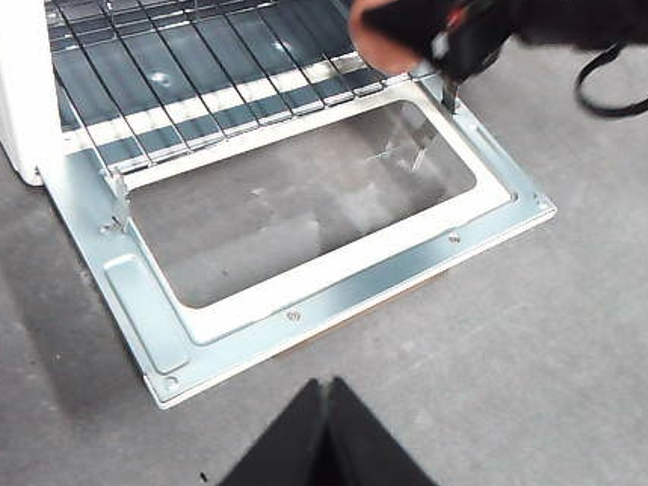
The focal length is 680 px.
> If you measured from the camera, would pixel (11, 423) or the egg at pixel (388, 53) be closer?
Pixel (11, 423).
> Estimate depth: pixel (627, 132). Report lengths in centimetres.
~59.2cm.
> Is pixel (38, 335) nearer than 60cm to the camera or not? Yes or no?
Yes.
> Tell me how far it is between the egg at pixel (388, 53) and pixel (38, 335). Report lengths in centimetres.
~26.6cm.
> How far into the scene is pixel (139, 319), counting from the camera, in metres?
~0.358m.
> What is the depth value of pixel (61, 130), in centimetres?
~38.4cm.
